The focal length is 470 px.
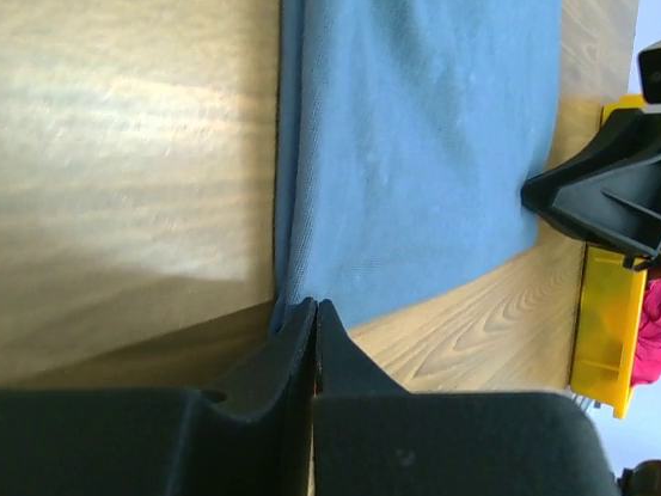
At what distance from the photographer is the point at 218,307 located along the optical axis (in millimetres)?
129

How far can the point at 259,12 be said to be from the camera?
0.420 feet

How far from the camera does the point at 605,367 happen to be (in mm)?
539

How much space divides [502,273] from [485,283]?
31mm

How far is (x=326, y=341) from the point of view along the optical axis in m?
0.10

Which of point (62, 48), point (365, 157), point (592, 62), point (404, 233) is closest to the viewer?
point (62, 48)

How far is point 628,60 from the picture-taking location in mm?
629

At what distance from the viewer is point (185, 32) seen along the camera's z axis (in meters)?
0.11

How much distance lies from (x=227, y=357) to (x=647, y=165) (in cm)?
29.1

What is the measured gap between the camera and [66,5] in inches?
3.57

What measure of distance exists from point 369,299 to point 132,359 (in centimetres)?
9.7

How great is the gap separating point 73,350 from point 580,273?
0.56m

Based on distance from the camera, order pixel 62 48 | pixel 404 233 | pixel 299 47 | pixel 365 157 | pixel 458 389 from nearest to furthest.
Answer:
pixel 62 48
pixel 299 47
pixel 365 157
pixel 404 233
pixel 458 389

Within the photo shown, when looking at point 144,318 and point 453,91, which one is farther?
point 453,91

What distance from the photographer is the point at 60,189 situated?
0.308ft

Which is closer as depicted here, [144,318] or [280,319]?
[144,318]

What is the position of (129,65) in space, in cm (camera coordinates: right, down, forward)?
(-4.4, -4.0, 10.2)

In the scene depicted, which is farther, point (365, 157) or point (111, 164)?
point (365, 157)

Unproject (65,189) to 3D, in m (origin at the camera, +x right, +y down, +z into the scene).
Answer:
(-0.054, -0.012, 0.094)

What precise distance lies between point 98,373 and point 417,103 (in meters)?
0.15

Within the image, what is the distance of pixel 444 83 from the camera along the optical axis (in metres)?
0.20

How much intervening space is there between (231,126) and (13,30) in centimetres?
5.1

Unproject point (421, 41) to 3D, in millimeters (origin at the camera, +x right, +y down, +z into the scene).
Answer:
(35, -80, 180)
